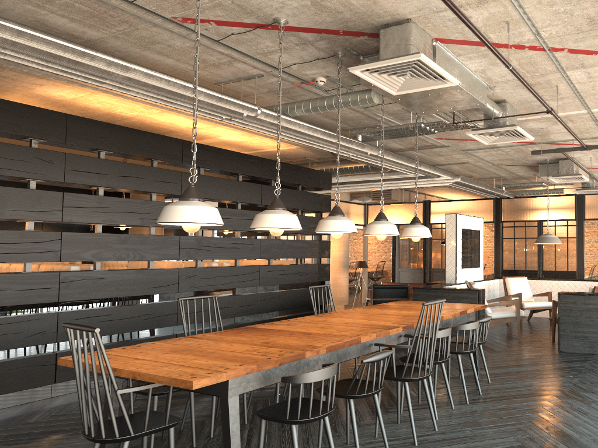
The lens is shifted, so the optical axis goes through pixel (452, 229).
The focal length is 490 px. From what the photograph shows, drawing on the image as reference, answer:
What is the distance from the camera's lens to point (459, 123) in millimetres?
5156

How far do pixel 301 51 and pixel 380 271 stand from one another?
47.7 feet

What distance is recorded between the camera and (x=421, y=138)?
23.7 feet

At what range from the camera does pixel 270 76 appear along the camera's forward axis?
15.5ft

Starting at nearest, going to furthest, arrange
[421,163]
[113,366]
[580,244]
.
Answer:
1. [113,366]
2. [421,163]
3. [580,244]

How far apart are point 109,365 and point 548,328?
753cm

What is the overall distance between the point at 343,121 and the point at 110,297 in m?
3.26

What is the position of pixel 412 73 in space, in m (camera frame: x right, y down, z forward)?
(-0.30, -1.15, 3.59)

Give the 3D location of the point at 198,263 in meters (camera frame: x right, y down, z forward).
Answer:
(-3.22, 0.44, 6.13)

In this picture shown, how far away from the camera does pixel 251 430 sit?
12.4 ft

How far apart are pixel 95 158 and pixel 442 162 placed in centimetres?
550

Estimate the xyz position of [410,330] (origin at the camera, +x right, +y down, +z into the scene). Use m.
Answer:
(-0.36, 0.87, 4.15)

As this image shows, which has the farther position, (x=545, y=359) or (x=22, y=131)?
(x=545, y=359)

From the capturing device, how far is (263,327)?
3.88 meters

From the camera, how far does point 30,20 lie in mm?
3588

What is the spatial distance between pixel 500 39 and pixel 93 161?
426 centimetres

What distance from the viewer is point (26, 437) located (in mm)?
3636

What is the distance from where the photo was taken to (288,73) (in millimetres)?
4605

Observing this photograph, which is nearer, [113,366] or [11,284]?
[113,366]

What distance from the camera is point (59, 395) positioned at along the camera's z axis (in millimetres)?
4694

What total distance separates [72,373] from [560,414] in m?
4.69

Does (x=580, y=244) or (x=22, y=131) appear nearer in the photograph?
(x=22, y=131)

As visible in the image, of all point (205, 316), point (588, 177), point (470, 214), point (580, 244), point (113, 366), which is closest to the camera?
point (113, 366)
